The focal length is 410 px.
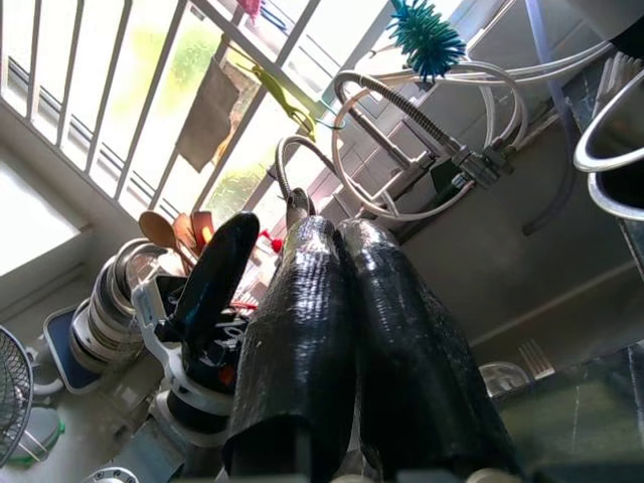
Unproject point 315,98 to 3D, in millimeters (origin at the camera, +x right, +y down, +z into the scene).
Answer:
(-13, -236, 701)

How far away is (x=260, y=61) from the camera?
0.718 meters

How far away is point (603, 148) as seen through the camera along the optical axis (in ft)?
0.764

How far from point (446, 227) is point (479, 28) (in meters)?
0.280

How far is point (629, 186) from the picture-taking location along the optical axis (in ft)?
0.639

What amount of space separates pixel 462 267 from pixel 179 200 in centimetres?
73.9

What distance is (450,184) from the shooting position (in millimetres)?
592

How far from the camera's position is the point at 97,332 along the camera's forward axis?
41.30 inches

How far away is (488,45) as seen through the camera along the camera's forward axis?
1.721 feet

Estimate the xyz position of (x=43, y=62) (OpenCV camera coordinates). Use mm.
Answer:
(-752, -457, 1072)

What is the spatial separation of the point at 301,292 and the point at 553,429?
0.142 meters

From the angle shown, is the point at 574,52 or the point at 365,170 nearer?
the point at 574,52

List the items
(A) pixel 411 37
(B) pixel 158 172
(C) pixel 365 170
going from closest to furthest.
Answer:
(A) pixel 411 37 → (C) pixel 365 170 → (B) pixel 158 172

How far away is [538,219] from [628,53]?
0.791 feet

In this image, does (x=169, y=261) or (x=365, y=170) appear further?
(x=169, y=261)

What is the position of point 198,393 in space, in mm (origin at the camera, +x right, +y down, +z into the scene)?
(-79, 103, 254)

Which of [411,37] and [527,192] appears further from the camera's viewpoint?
[527,192]

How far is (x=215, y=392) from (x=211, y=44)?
2.426 feet

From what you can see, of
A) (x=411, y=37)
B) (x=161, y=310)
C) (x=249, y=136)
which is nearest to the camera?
(x=161, y=310)

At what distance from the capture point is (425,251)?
645mm

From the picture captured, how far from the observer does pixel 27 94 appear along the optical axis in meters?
1.149

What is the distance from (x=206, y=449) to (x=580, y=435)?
22.5 centimetres

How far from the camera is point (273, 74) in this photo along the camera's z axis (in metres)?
0.720
